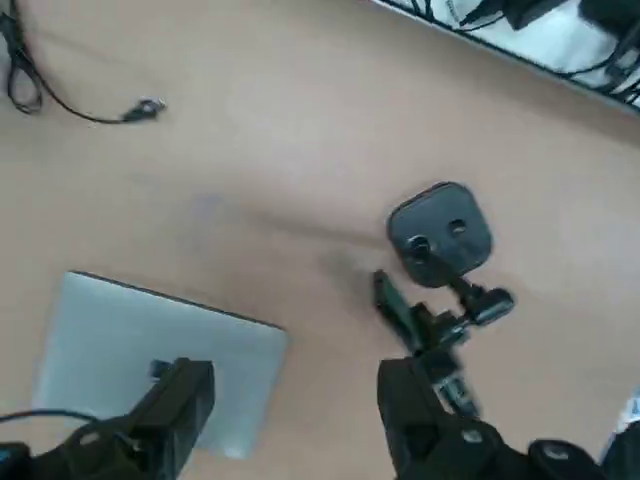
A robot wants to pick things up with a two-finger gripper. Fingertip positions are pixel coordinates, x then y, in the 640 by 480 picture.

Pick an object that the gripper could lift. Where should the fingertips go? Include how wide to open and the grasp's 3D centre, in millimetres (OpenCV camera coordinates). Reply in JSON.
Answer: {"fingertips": [[417, 243], [430, 264]], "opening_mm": 34, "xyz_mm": [132, 13, 509]}

